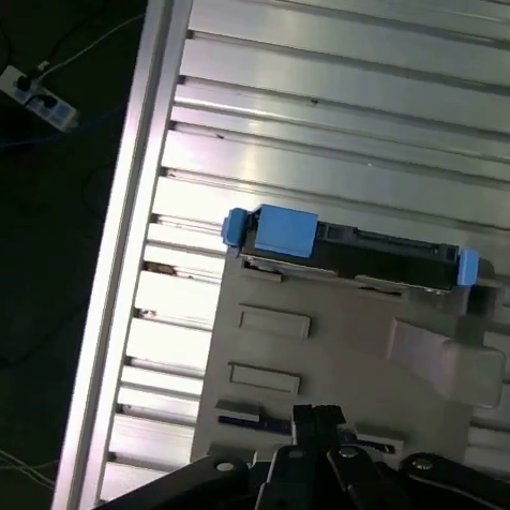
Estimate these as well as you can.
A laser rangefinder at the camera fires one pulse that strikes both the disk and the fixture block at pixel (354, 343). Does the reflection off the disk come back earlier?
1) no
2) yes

2

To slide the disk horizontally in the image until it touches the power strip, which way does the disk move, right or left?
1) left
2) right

1

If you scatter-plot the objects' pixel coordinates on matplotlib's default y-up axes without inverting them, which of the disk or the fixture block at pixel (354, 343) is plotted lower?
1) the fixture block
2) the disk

2

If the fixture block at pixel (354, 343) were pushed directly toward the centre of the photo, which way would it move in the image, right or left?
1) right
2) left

2

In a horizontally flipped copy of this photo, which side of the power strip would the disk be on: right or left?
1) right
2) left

2

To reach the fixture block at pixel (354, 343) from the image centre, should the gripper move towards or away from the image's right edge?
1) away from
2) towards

2

